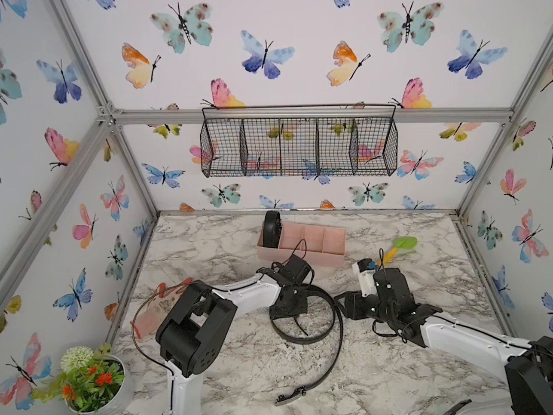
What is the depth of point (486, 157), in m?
1.07
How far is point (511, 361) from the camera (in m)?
0.47
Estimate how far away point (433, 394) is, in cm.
82.8
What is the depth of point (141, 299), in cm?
99.9
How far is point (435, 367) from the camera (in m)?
0.87
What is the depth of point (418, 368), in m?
0.87
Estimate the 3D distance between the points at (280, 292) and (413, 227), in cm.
69.8
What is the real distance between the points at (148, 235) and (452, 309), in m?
1.08
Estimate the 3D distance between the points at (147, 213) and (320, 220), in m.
0.65
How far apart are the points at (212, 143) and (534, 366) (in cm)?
94.3
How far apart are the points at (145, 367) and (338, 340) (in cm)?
53.1
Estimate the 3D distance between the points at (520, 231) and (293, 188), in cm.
74.2
